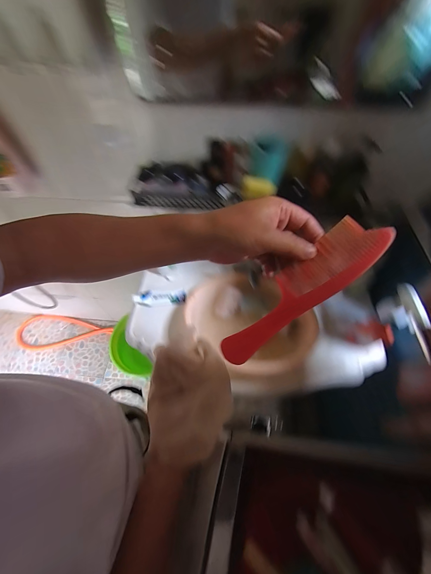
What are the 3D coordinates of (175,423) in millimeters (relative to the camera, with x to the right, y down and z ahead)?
(-60, 206, 357)

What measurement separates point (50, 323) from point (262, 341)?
69.26 inches

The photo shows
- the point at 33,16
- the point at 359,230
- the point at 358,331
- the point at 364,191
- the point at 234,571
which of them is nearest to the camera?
the point at 359,230

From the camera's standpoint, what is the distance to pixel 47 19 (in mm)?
390

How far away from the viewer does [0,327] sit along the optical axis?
5.250 feet

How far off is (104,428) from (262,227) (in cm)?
35.6

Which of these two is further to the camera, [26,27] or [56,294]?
[56,294]

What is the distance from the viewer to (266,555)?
330mm

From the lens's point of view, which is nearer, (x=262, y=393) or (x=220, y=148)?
(x=220, y=148)

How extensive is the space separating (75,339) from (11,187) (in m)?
1.124

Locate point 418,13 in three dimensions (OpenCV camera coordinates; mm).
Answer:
(467, -629, 547)

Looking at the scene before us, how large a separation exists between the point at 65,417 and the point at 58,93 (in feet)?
2.036

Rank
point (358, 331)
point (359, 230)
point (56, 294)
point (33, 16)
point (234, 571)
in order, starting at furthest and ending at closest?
point (56, 294)
point (358, 331)
point (33, 16)
point (234, 571)
point (359, 230)

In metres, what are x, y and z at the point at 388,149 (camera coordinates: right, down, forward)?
(0.380, -0.301, 0.521)

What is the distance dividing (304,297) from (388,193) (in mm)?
515

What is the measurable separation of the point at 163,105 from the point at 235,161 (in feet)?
0.676

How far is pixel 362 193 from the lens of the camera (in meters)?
0.591

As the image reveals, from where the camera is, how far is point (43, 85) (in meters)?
0.478

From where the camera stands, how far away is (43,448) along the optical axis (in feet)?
0.796

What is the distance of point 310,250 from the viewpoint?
0.814ft

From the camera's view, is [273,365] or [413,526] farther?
[273,365]

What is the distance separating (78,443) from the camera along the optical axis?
0.289m

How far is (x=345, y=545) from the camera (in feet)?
1.047
